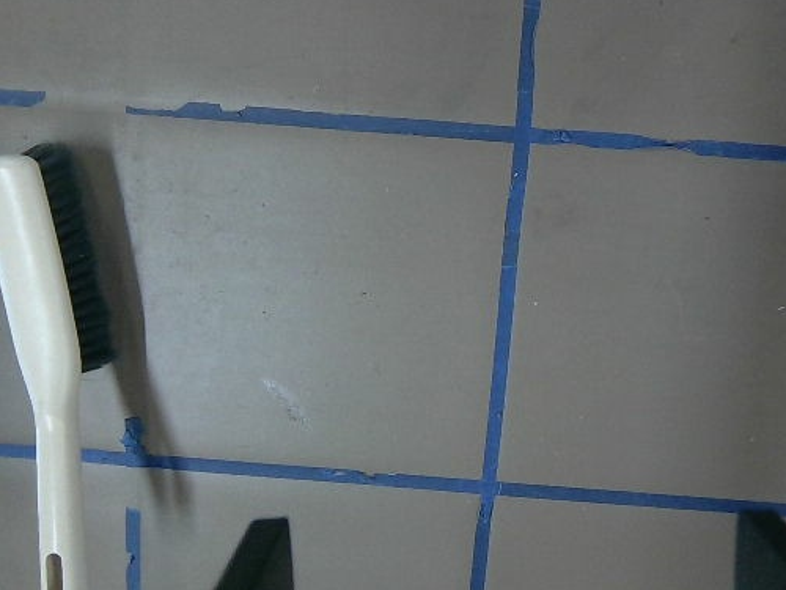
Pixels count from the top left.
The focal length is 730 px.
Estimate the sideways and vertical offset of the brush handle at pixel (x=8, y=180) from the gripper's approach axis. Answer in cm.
The sideways and vertical offset from the gripper's axis to the brush handle at pixel (x=8, y=180) is 26.6 cm left and 7.9 cm up.

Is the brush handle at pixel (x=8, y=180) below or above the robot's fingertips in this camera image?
The brush handle at pixel (x=8, y=180) appears above the robot's fingertips in the camera image.

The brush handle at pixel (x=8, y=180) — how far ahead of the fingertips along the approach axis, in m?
The approach depth from the fingertips to the brush handle at pixel (x=8, y=180) is about 0.263 m.

